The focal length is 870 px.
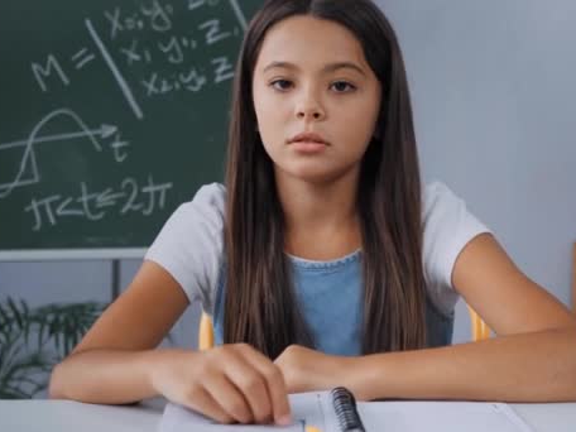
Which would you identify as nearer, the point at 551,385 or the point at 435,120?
the point at 551,385

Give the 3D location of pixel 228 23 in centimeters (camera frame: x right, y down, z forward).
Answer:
(-15, -50, 227)

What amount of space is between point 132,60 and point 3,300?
0.68 meters

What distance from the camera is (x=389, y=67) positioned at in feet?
3.93

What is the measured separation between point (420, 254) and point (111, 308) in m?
0.42

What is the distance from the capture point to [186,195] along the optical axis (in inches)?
88.2

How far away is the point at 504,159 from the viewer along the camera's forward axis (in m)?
2.25

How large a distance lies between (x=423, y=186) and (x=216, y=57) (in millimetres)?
1067

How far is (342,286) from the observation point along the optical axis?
1.23 m

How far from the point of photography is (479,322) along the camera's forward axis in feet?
3.97

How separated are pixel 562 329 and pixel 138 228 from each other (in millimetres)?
1476

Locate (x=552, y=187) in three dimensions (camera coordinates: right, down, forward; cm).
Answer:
(69, -7, 225)

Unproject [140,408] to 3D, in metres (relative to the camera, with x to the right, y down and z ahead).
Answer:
(-0.14, 0.18, 0.81)

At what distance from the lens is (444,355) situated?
830 mm

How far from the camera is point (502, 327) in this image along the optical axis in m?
1.06

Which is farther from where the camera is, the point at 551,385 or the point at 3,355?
the point at 3,355

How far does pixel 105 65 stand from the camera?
2226 millimetres

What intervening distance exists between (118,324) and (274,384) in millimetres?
436

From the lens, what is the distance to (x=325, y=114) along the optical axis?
1069 millimetres

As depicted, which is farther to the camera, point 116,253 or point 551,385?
point 116,253

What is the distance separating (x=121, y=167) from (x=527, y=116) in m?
1.05
